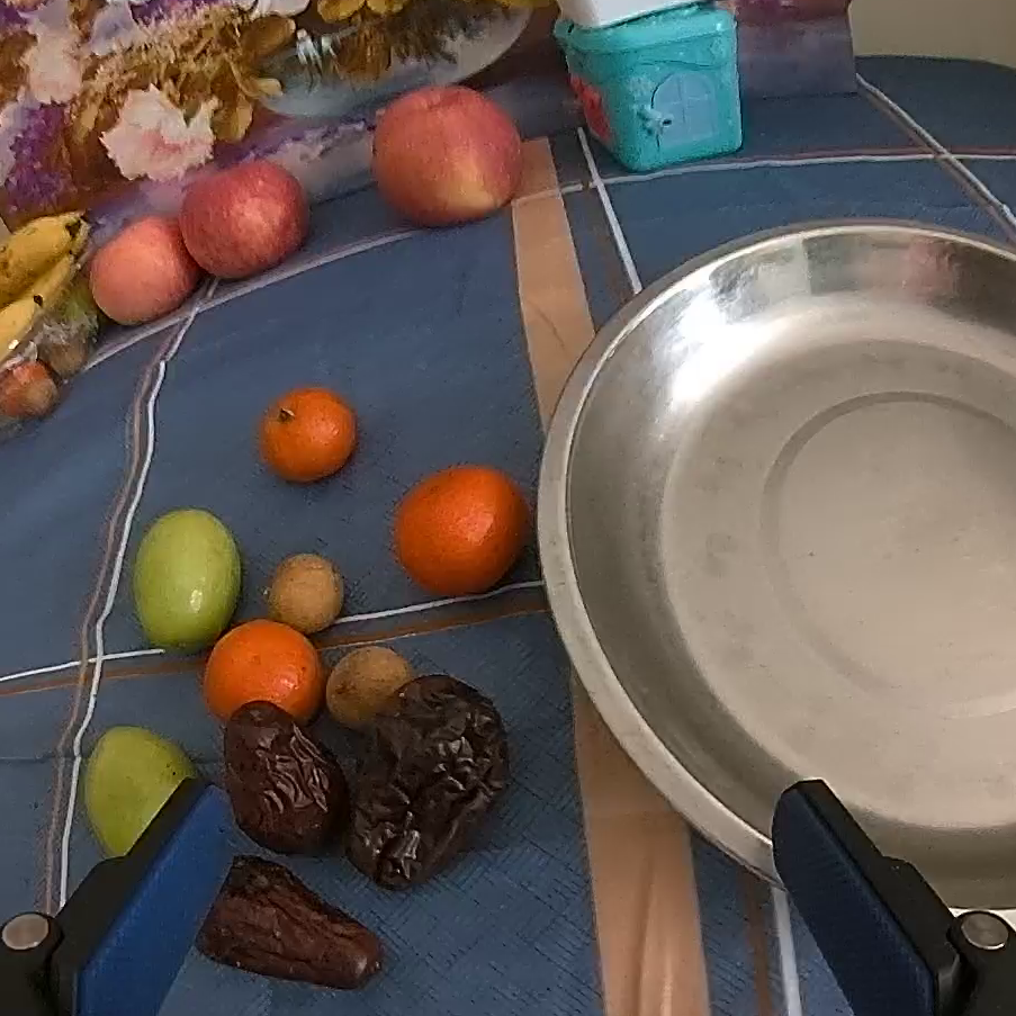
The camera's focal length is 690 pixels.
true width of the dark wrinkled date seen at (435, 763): 3.3 cm
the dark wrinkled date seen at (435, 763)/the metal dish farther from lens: the metal dish
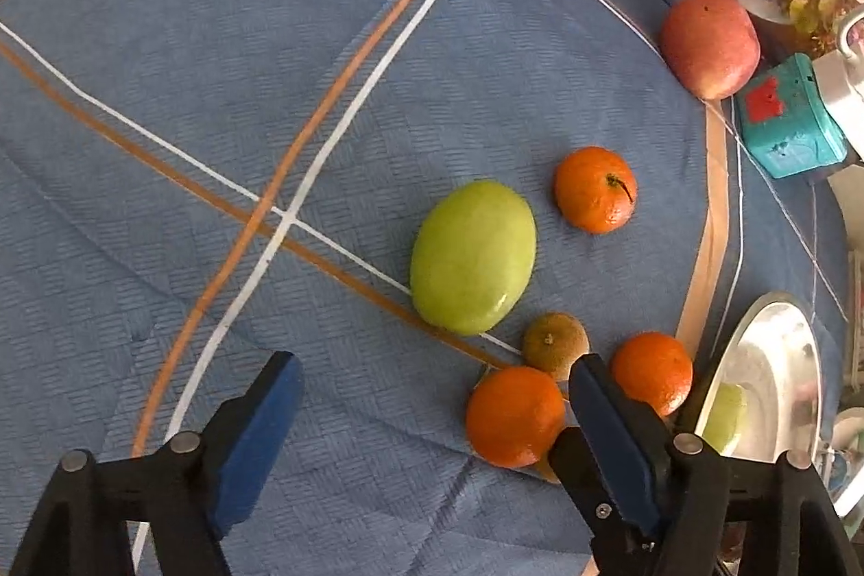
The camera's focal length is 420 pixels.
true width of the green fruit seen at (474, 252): 3.9 cm
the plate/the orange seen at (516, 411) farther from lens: the plate
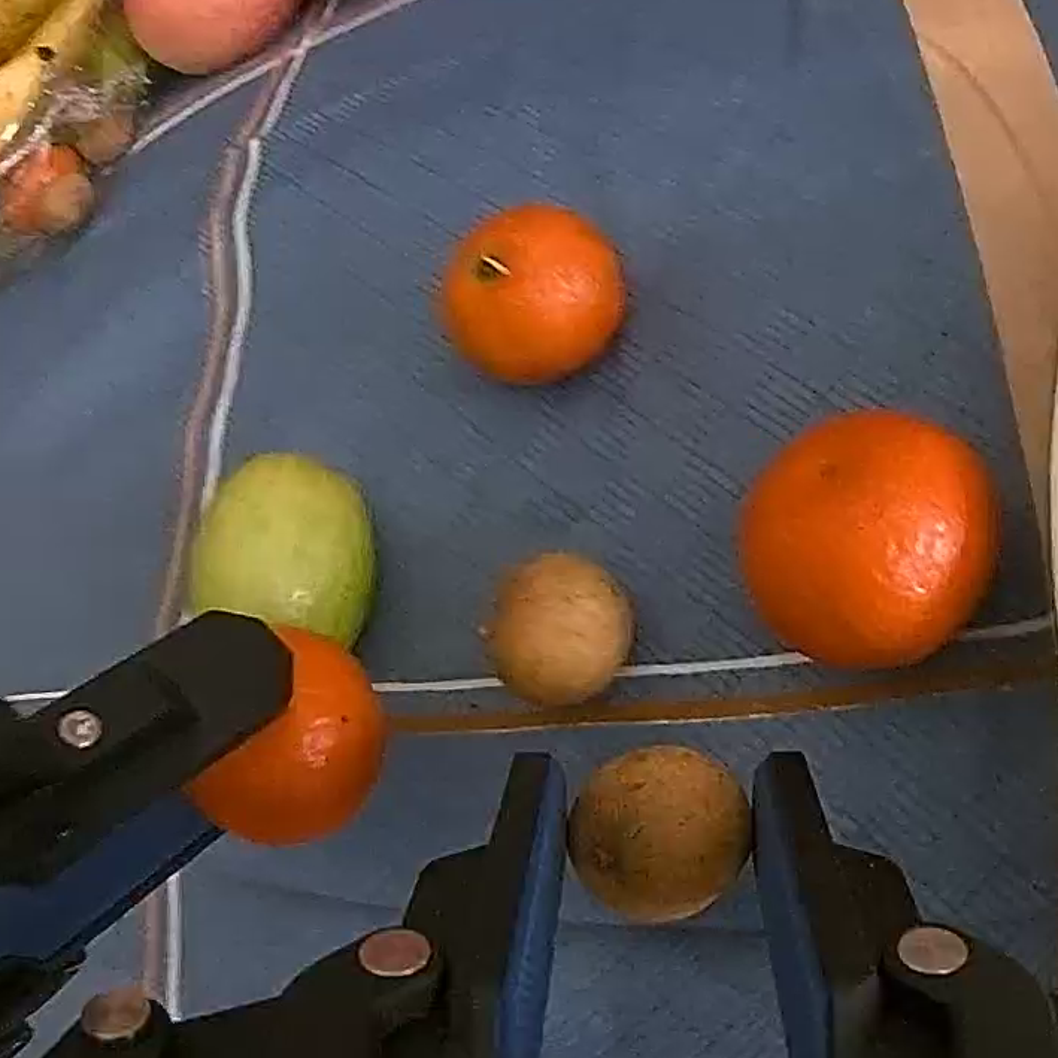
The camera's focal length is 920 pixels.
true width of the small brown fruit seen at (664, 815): 2.4 cm
